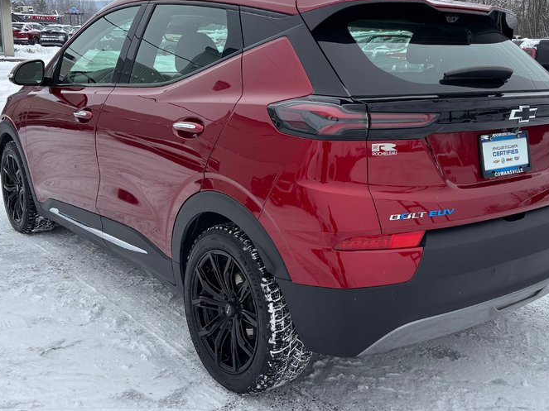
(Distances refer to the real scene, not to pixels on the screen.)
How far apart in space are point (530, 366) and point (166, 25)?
254 cm

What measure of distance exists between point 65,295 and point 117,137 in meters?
1.12

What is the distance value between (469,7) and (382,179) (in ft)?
3.58

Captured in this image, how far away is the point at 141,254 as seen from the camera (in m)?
3.41

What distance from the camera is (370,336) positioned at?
2.31 m

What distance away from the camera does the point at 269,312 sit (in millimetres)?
2498

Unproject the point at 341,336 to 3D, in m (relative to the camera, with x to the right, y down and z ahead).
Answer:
(0.25, 0.49, 2.33)

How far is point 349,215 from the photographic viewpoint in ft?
7.26

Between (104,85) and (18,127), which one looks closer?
(104,85)

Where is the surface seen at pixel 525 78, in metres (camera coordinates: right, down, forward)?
(1.14, -0.58, 2.74)

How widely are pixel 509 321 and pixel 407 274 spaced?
61.4 inches

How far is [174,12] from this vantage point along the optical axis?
325 centimetres

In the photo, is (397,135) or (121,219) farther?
(121,219)

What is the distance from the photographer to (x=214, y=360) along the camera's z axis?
289 centimetres

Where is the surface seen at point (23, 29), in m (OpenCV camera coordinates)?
(-16.63, -11.75, 42.26)

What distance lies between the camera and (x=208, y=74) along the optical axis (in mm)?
2841

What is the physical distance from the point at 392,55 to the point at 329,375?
5.02ft

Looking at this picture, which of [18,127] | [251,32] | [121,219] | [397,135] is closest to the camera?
[397,135]

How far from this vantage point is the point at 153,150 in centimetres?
309

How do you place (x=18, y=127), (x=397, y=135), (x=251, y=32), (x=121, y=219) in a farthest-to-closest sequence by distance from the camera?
(x=18, y=127) → (x=121, y=219) → (x=251, y=32) → (x=397, y=135)

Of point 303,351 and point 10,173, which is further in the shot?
point 10,173

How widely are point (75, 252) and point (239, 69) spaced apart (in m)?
2.56

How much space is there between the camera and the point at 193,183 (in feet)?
9.23
